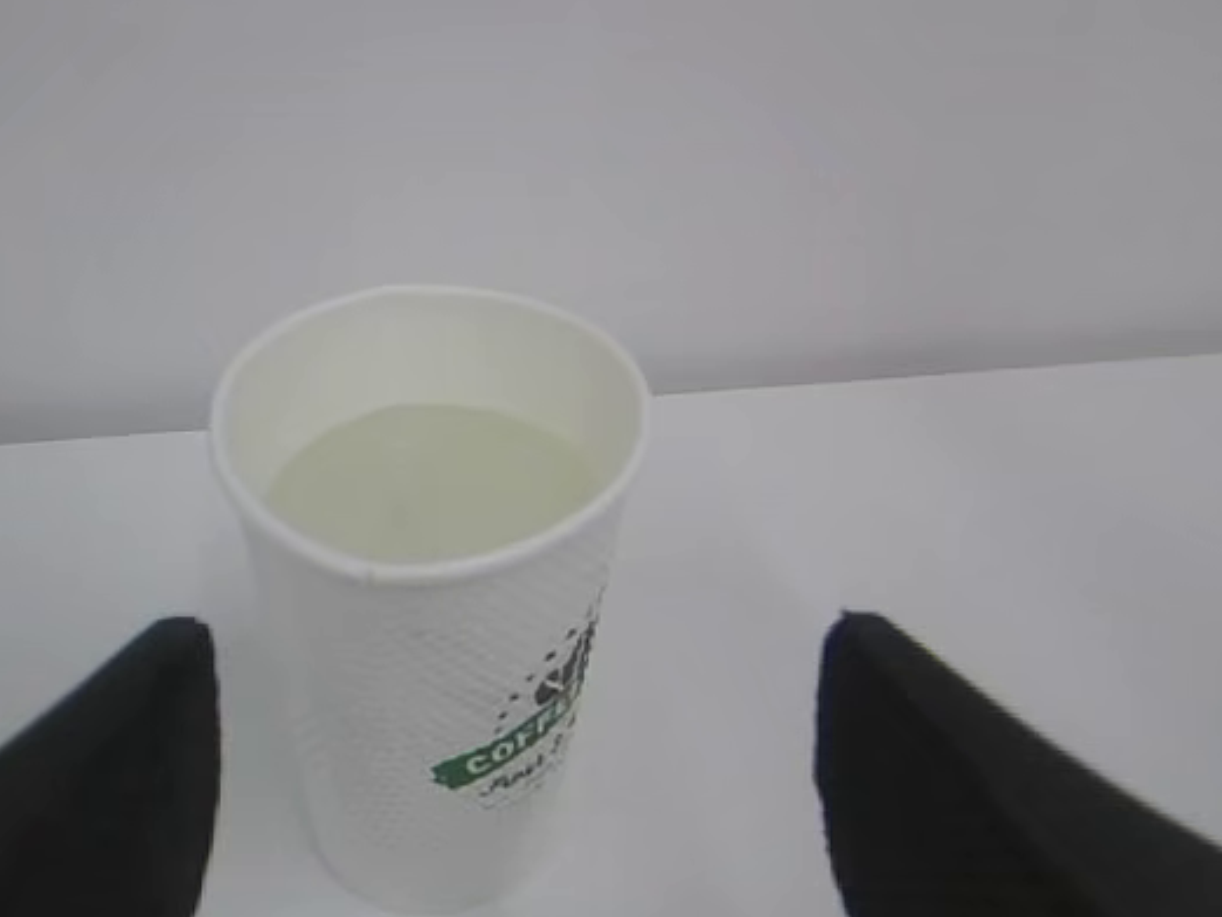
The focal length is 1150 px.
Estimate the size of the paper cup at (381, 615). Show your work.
Real size ≈ 12.8 cm
Edges: (323, 858), (460, 290)
Size in pixels = √((460 - 323)² + (858 - 290)²) = 584 px
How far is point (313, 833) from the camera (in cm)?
26.6
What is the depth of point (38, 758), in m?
0.09
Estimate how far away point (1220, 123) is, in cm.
41.3
